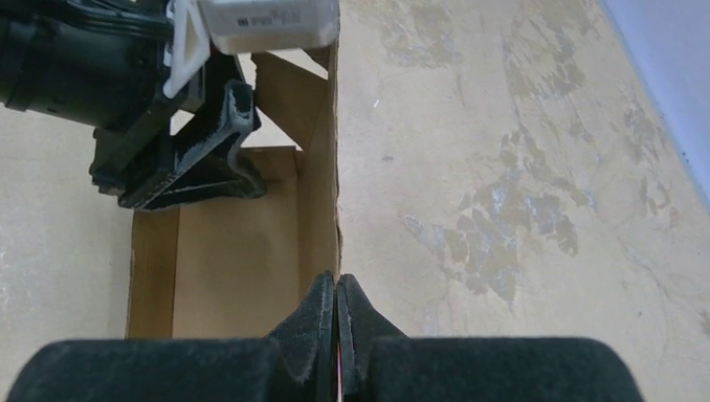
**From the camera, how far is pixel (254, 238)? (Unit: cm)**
About 33.1 cm from the camera.

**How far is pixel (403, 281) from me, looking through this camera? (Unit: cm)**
Around 36.6 cm.

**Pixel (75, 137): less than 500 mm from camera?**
Yes.

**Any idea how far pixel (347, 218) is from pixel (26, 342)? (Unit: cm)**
Just about 23.2 cm.

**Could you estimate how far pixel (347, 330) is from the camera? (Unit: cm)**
Approximately 9.4 cm.

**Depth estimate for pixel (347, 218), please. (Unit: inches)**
Looks like 14.5 in.

